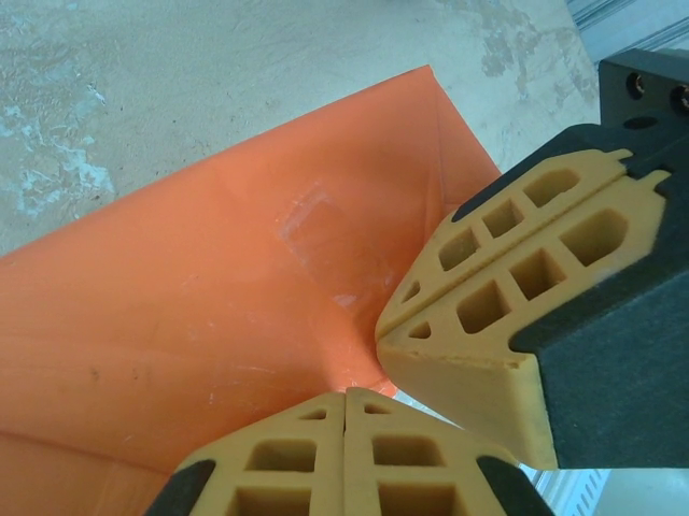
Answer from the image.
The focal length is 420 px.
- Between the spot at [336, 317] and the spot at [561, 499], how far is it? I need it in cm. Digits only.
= 40.1
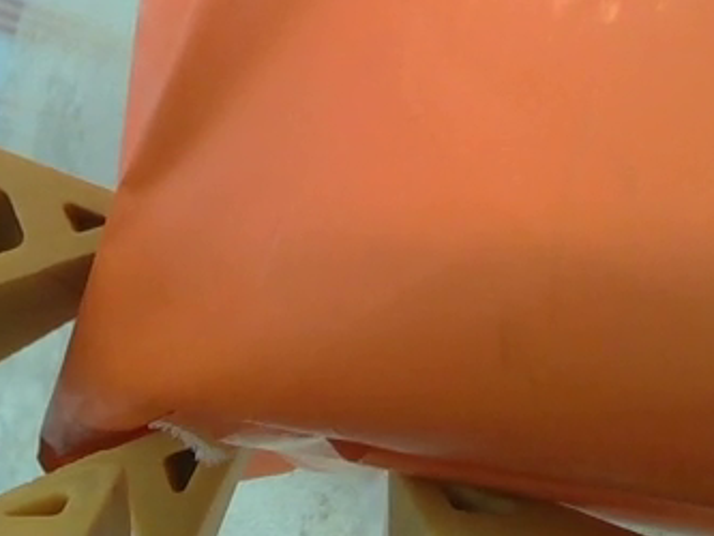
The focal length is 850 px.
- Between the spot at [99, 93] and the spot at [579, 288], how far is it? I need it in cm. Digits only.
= 39.7
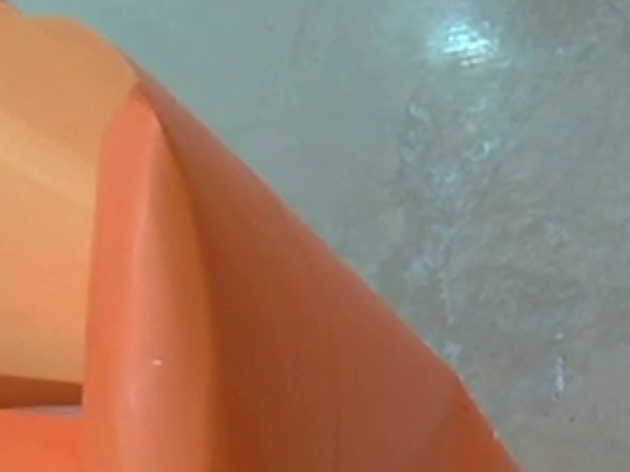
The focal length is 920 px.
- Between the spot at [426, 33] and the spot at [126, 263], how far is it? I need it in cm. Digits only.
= 27.0
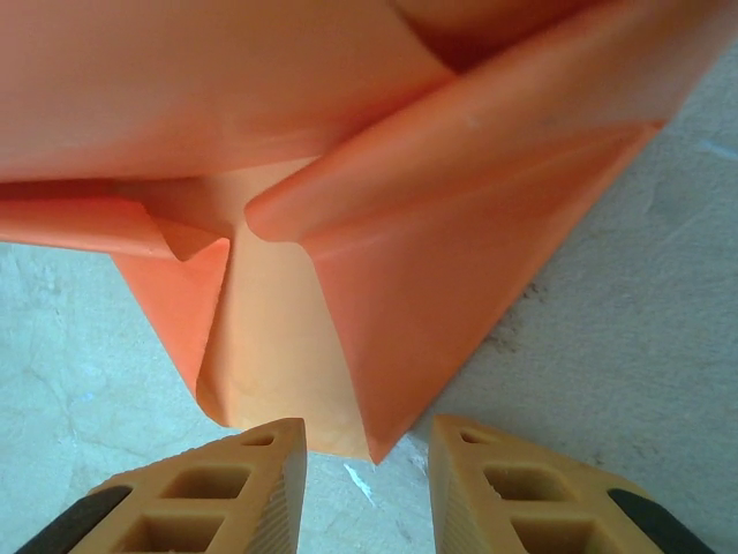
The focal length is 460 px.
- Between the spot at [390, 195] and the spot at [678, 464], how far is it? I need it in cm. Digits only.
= 6.7
